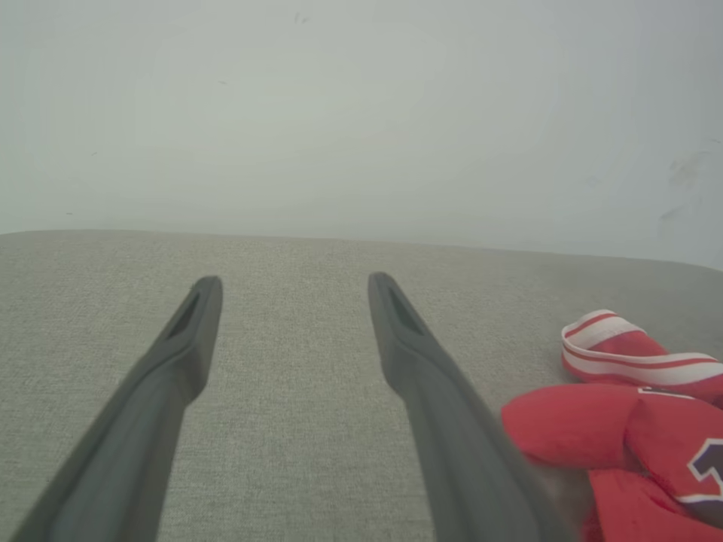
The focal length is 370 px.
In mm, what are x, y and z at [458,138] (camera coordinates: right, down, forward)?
(154, -216, 615)

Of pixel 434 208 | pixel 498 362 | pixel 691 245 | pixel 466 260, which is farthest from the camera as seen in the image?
pixel 691 245

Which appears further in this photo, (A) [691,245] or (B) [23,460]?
(A) [691,245]

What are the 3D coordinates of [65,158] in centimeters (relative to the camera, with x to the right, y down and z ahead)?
(-46.3, -17.7, 50.8)

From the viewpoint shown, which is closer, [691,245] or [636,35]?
[636,35]

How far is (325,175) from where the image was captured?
0.602m

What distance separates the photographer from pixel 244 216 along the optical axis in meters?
0.611

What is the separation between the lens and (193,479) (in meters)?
0.190

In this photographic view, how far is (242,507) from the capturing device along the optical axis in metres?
0.185

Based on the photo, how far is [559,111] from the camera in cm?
62.5

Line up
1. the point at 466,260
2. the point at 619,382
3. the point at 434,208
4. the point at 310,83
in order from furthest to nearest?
the point at 434,208
the point at 310,83
the point at 466,260
the point at 619,382

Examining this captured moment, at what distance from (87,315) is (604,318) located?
39.3 centimetres

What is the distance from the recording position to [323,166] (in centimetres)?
59.3

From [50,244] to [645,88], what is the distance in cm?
89.3

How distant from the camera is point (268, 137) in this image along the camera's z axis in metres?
0.554

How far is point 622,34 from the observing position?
0.580m

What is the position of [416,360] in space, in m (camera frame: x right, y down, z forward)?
(0.011, 0.018, 0.077)

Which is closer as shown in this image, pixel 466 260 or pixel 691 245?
pixel 466 260

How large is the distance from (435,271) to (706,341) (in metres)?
0.267

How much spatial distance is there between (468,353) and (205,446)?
0.207 metres

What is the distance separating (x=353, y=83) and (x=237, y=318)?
0.409 meters

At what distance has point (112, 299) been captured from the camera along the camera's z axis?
293 millimetres

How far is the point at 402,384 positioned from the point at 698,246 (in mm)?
1023
